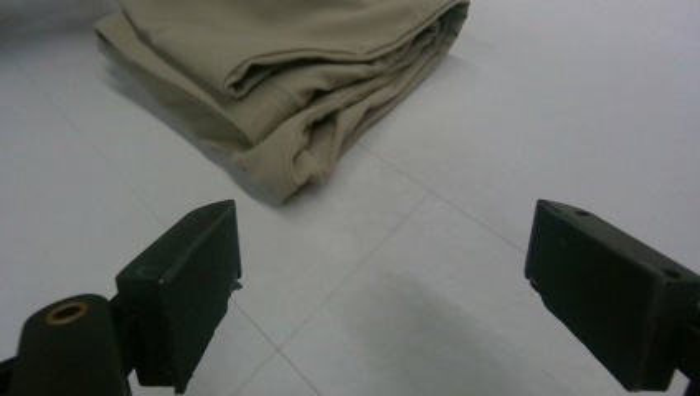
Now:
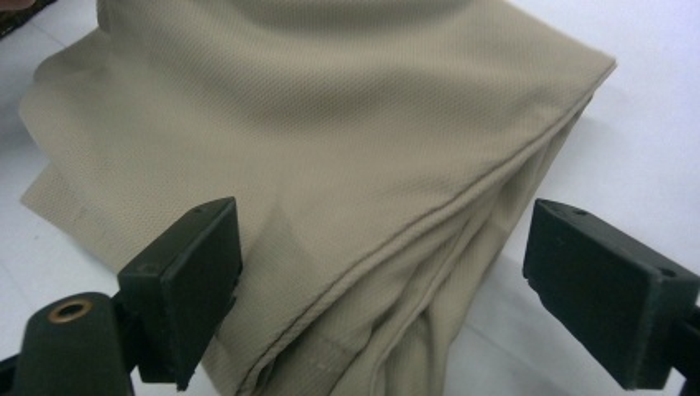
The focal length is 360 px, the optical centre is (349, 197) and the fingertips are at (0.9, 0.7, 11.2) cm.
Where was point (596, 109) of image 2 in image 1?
[461, 51]
